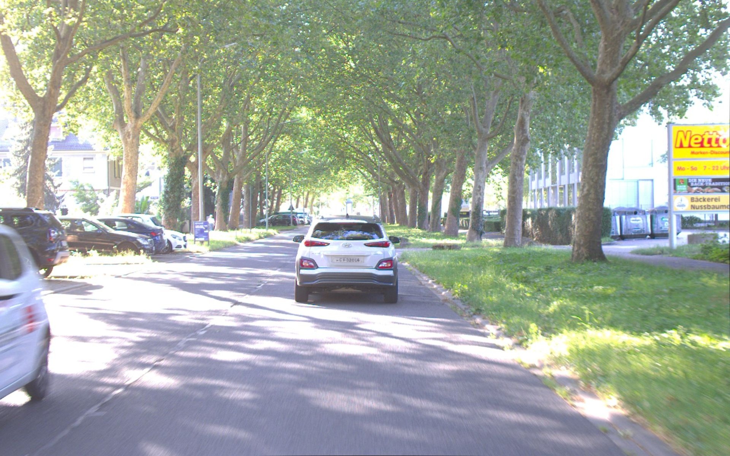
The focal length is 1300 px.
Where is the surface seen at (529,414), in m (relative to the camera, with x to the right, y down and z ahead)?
(1.30, 1.48, 10.20)

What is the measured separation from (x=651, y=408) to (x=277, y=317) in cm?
1057

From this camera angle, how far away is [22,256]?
1027 centimetres

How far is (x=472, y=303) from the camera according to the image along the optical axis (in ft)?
75.8

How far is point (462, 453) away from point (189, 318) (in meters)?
11.5

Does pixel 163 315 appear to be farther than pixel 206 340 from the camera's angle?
Yes

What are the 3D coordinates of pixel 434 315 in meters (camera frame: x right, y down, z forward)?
(1.13, 1.45, 20.57)

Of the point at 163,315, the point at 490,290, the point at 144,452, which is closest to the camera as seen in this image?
the point at 144,452

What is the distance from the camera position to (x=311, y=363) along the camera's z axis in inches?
530

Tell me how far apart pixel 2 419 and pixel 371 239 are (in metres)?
13.3

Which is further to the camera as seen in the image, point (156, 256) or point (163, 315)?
point (156, 256)

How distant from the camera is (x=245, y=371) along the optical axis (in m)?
12.6

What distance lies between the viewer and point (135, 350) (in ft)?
48.5

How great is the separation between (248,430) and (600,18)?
31428 millimetres

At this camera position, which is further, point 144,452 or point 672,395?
point 672,395

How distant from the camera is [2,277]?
9.45 m

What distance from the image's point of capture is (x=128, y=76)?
53.0m

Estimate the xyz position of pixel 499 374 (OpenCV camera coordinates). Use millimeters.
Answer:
(1323, 1462, 12644)

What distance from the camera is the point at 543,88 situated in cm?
4890

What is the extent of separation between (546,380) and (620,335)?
9.12 ft

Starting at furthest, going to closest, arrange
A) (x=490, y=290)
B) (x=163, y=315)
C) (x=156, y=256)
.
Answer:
(x=156, y=256)
(x=490, y=290)
(x=163, y=315)

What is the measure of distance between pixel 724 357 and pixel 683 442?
12.1 feet

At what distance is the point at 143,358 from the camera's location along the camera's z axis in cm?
1389
